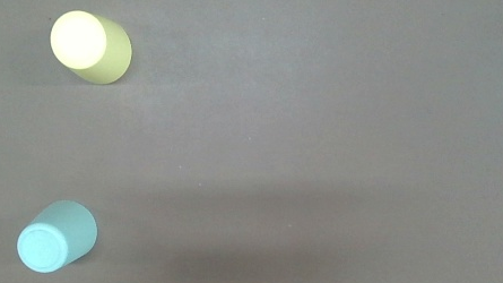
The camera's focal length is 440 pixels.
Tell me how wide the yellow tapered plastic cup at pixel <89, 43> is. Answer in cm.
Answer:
Approximately 6.4 centimetres
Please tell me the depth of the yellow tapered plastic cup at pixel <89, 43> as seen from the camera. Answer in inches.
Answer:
Approximately 17.1 inches
